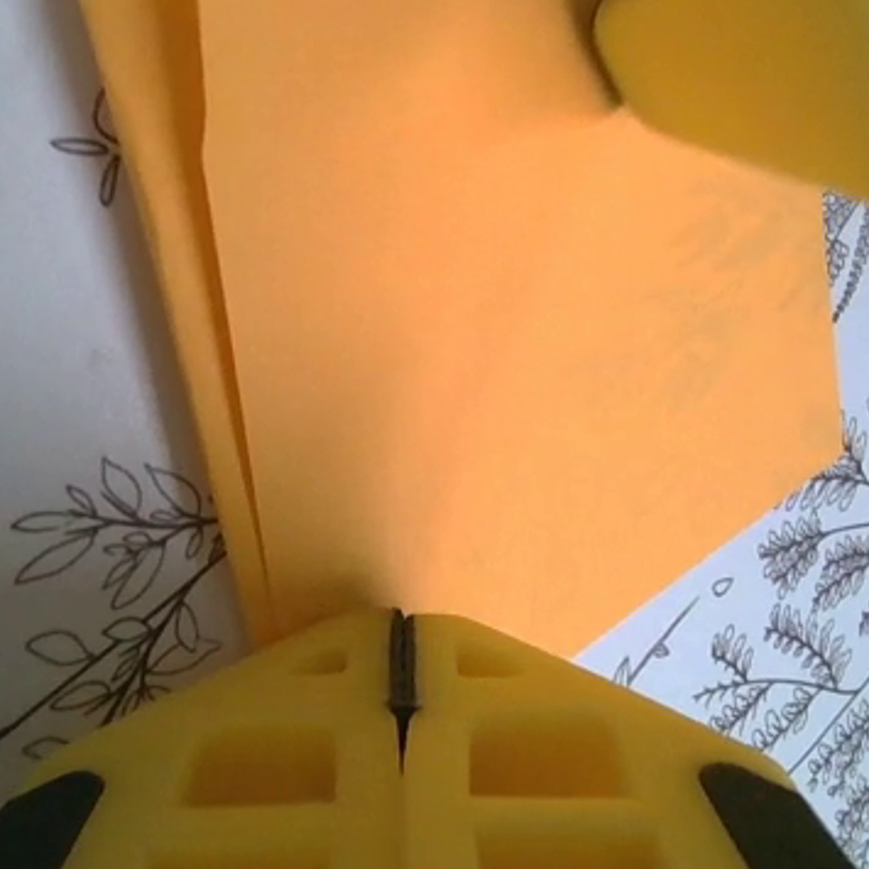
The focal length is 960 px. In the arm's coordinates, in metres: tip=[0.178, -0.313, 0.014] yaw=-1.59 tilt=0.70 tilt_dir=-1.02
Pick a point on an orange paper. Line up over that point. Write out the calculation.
Orange paper: at (505, 336)
Going straight down, the gripper lands at: (381, 653)
Offset right in the picture ≈ 0.014 m
Offset up in the picture ≈ 0.031 m
Picture right, in the arm's axes = (cos(yaw), sin(yaw)) = (cos(-1.59), sin(-1.59)) = (-0.019, -1.000)
Picture up, in the arm's axes = (-sin(yaw), cos(yaw)) = (1.000, -0.019)
Move = offset right · picture right + offset up · picture up = 0.014 · (-0.019, -1.000) + 0.031 · (1.000, -0.019) = (0.031, -0.015) m
Target = tip + move = (0.178, -0.313) + (0.031, -0.015) = (0.209, -0.328) m
Distance to move = √(0.031² + (-0.015)²) = 0.034 m
Lined up already (within 0.02 m)? 0.034 ≥ 0.02, so no
